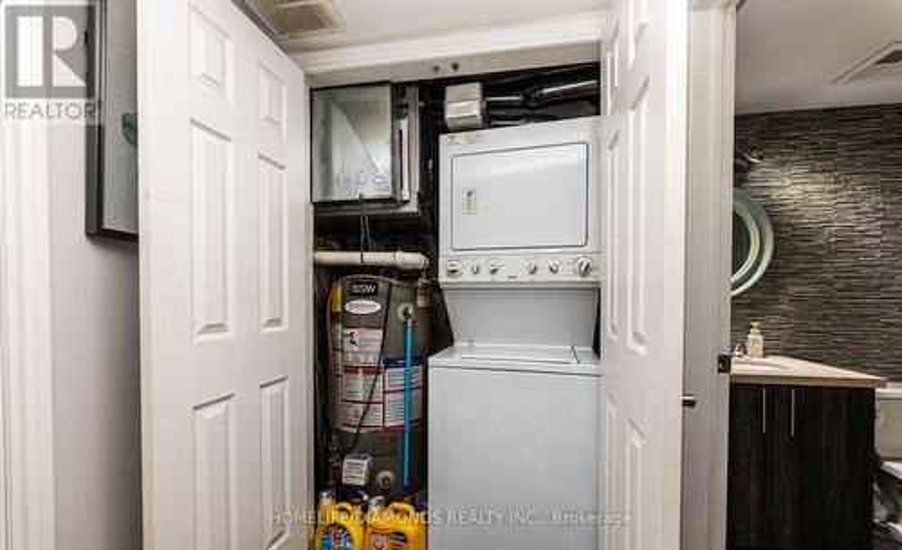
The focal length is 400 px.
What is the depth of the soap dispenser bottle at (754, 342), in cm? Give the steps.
Edge pixels: (754, 322), (754, 358)
Real size ≈ 19.1 cm
Size in pixels = 358 − 322 = 36 px
Distance from the camera = focal length × real size ÷ size in pixels = 400 × 19.1 ÷ 36 = 212.2 cm
